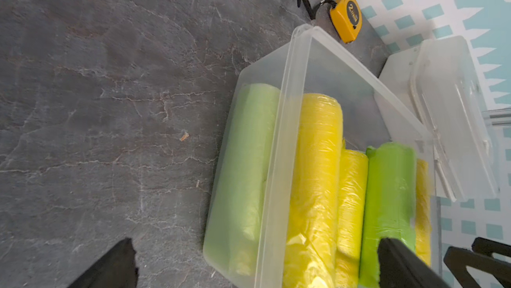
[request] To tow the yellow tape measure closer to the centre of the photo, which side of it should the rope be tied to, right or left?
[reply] left
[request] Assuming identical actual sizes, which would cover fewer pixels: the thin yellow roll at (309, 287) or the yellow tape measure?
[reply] the yellow tape measure
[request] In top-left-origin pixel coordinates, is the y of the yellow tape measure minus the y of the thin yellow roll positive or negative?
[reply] negative
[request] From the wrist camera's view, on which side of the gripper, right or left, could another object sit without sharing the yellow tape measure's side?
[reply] left
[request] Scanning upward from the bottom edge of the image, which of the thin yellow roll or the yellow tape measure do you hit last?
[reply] the yellow tape measure
